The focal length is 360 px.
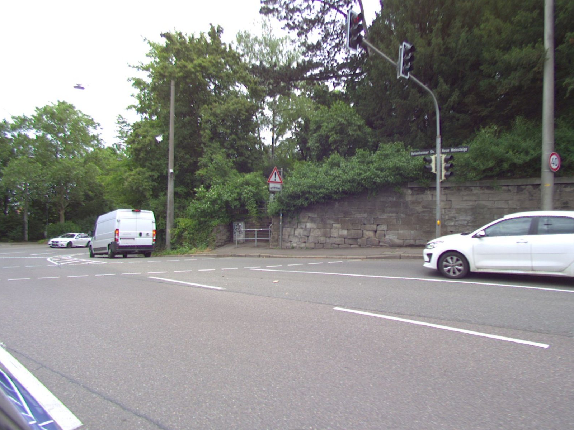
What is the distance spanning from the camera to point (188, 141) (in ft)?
83.6

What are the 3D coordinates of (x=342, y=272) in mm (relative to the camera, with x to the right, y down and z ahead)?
(1581, 1573, 10101)

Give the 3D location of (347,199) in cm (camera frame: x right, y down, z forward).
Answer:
(253, -64, 1482)

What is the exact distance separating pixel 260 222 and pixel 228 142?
17.5ft

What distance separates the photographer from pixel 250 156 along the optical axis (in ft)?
76.6

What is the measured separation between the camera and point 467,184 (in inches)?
510

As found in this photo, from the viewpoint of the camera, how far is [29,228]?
45.1 metres

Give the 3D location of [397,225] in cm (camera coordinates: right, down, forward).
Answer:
(433, 39, 1380)

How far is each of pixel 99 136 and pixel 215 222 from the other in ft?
126

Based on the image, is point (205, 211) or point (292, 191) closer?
point (292, 191)

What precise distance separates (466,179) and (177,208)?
16281 millimetres

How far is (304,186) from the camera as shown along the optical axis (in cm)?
1513

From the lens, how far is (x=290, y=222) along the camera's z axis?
16.2 metres

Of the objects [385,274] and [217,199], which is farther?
[217,199]

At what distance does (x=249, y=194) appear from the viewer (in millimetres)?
19413

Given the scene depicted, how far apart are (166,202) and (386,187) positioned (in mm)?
14291

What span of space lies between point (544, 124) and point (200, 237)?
16.1 m

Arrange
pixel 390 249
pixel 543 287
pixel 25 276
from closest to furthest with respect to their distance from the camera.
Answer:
pixel 543 287 → pixel 25 276 → pixel 390 249

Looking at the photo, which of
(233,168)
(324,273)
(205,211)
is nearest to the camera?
(324,273)

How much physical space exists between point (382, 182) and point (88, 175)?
39.0m

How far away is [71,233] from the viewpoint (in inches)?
1741

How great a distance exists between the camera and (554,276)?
6.85 meters

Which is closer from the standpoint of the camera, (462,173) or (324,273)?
(324,273)
